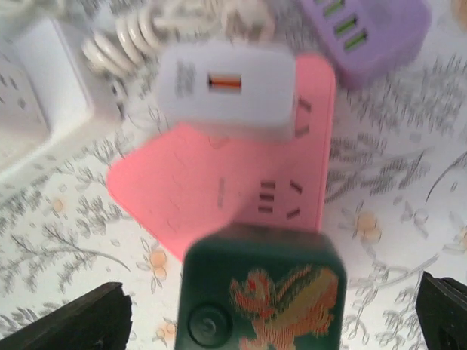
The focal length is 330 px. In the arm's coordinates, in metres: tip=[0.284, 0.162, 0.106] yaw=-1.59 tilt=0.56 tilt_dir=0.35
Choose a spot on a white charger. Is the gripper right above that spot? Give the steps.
White charger: at (226, 82)
Going straight down, the gripper lands at: (280, 299)
Error right in the image ~ -0.021 m
Error up in the image ~ 0.073 m
Image right, in the arm's axes = (cos(yaw), sin(yaw)) = (cos(-1.59), sin(-1.59)) = (-0.019, -1.000)
Image up, in the arm's axes = (-sin(yaw), cos(yaw)) = (1.000, -0.019)
Move = error right * image right + error up * image up = -0.021 * (-0.019, -1.000) + 0.073 * (1.000, -0.019) = (0.073, 0.020) m
Target = tip + move = (0.284, 0.162) + (0.073, 0.020) = (0.357, 0.182) m
Length of the move = sqrt(0.073**2 + 0.020**2) = 0.076 m
Lined up (within 0.02 m)? 0.076 >= 0.02, so no
